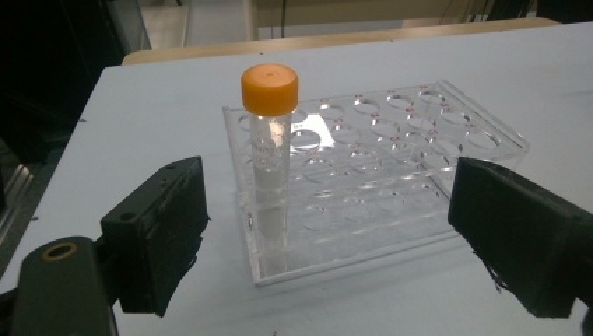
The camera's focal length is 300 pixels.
Would you say the orange cap is wider than 4 cm?
a) Yes b) No
b
I want to know how far the orange cap is from the camera.
a) 10.6 cm b) 34.6 cm c) 5.9 cm d) 19.2 cm
a
